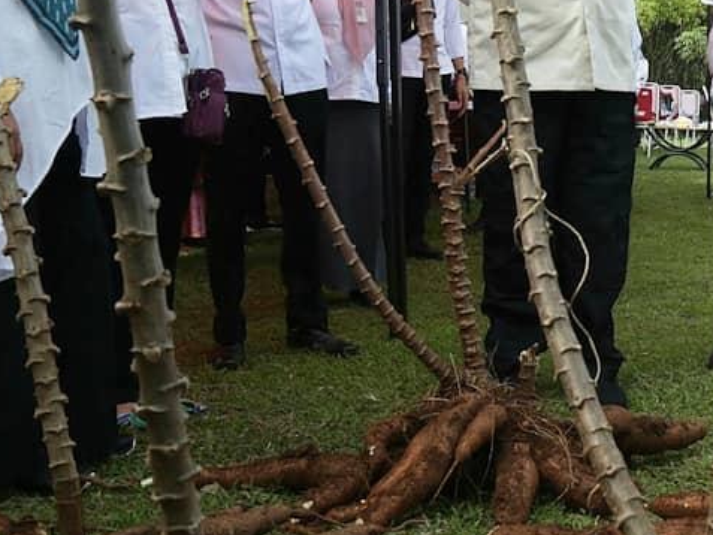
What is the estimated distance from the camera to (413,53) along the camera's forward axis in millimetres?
7228

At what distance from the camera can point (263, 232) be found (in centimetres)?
921

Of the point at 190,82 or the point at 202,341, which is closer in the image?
the point at 190,82

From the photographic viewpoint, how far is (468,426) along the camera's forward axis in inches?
117

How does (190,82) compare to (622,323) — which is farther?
(622,323)

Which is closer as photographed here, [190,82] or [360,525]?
[360,525]

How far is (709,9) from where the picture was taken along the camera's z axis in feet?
16.2

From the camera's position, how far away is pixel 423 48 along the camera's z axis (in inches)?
126

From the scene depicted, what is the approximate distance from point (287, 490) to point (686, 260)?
4790 mm

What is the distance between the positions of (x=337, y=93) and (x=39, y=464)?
3.31 meters

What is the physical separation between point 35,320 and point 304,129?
310 cm

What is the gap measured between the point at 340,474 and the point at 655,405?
4.44ft

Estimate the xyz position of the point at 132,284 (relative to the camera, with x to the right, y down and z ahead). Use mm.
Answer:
(-201, 15, 1224)

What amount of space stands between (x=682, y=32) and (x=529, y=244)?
30.5 m

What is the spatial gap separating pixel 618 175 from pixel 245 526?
187 cm

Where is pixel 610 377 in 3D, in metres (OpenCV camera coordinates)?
(0.75, 0.33, 3.85)

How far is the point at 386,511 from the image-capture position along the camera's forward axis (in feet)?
9.01

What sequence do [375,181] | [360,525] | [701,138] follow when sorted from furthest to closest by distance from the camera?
1. [701,138]
2. [375,181]
3. [360,525]

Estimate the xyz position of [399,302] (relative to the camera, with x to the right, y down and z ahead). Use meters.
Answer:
(0.16, 0.13, 4.94)

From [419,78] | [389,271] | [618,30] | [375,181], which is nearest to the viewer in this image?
[618,30]

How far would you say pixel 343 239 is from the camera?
10.6 feet

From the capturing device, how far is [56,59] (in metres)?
3.12

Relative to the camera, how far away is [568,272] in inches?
155
